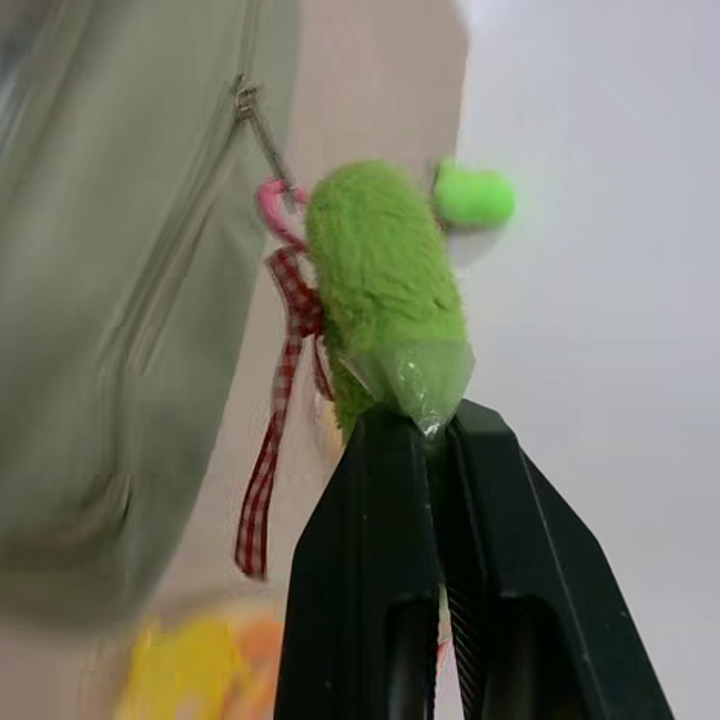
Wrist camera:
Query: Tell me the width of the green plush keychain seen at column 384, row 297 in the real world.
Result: Just about 23 millimeters.
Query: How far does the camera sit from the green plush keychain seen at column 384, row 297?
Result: Somewhere near 96 millimeters.
